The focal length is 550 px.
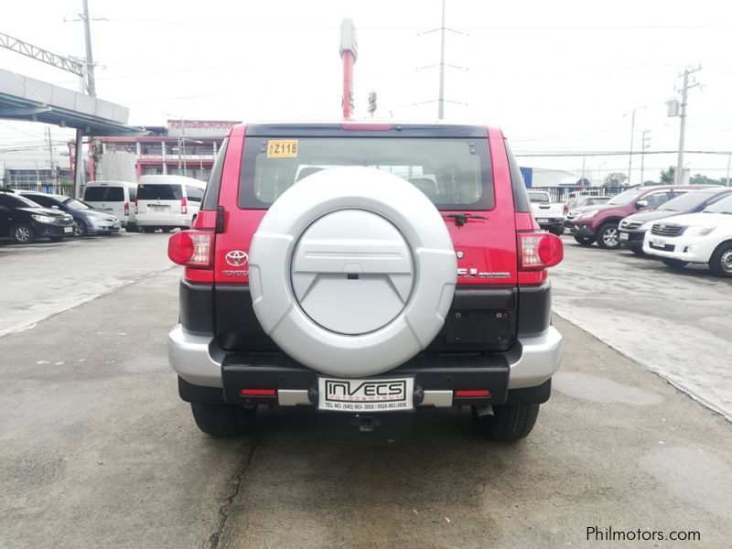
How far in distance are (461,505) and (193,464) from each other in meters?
1.38

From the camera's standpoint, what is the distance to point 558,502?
2.53 metres

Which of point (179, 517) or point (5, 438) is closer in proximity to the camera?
point (179, 517)

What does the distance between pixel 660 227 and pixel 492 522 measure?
972 centimetres

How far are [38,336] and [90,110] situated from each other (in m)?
17.5

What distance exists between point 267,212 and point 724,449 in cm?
283

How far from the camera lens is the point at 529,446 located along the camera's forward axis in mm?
3123

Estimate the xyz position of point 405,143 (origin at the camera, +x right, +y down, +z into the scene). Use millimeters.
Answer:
(198, -653, 2756)

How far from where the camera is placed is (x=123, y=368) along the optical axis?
4.51 meters

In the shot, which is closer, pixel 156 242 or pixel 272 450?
pixel 272 450

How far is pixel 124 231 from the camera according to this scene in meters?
22.5

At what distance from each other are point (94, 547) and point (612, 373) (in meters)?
3.82

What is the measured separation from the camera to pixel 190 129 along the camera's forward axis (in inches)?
3098

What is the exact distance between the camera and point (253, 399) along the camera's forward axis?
2.46 metres

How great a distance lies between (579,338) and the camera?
5.57 metres

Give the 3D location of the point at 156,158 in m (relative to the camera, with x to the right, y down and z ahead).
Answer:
(-28.66, -15.80, 75.62)

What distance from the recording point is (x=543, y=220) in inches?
779

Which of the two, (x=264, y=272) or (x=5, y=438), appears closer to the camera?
(x=264, y=272)

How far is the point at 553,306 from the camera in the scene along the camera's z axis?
23.5ft

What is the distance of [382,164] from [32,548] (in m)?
2.22

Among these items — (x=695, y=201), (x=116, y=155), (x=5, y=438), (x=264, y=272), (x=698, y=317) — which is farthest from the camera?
(x=116, y=155)

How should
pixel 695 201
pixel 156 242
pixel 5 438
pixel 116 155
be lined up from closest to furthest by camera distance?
pixel 5 438
pixel 695 201
pixel 156 242
pixel 116 155

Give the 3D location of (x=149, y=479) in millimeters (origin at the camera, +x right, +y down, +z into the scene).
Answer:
(-1063, 1005, 2723)
